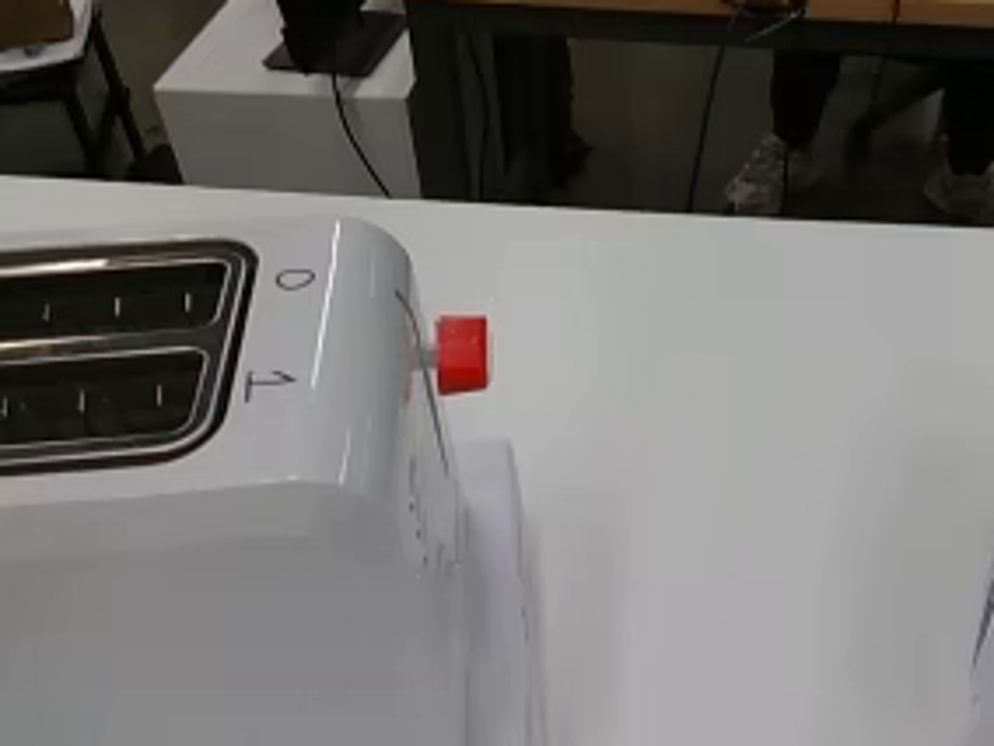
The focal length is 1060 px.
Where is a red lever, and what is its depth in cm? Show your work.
Position in the image: (463, 355)
Opposite edges: (462, 316), (462, 394)
Size in the image = 394 - 316 = 78 px
Actual size ≈ 3.1 cm
Depth = focal length · actual size / size in the image = 1060 · 3.1 / 78 = 42.1 cm
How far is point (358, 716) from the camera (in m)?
0.373
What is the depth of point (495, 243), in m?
0.781
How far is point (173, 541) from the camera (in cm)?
31.3
